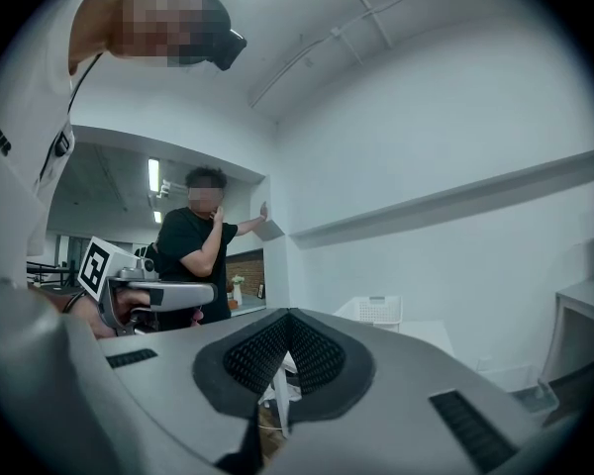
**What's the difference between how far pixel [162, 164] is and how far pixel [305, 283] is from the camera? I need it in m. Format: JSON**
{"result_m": 0.57}

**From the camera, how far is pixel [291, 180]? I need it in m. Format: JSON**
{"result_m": 1.45}

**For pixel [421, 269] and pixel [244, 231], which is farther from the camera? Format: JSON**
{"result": "pixel [244, 231]"}

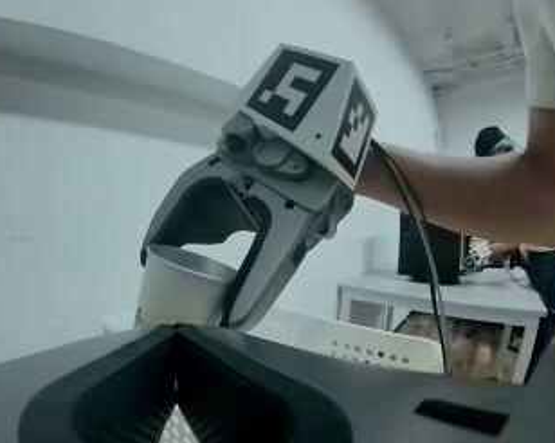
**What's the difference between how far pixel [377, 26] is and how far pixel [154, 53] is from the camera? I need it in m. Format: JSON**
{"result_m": 1.30}

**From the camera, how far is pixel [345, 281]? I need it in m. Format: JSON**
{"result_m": 1.55}

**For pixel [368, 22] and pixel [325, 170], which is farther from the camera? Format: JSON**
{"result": "pixel [368, 22]"}

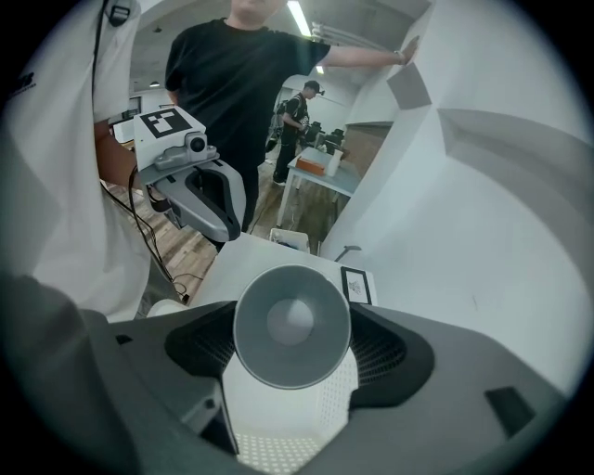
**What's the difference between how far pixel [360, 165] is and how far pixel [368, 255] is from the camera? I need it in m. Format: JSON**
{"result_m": 0.79}

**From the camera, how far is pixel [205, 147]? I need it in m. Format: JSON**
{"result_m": 0.13}

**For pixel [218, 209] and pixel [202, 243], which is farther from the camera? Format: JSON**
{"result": "pixel [202, 243]"}

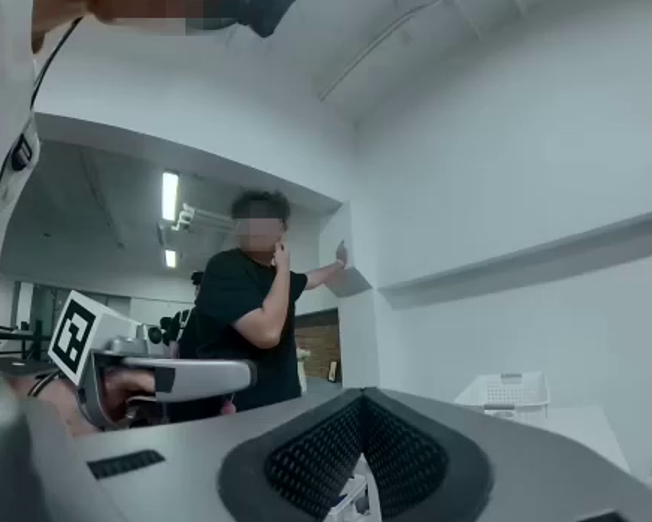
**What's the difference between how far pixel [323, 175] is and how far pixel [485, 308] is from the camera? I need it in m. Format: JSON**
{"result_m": 0.66}

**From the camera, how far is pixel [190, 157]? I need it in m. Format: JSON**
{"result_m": 1.21}

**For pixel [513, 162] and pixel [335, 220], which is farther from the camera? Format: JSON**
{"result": "pixel [335, 220]"}

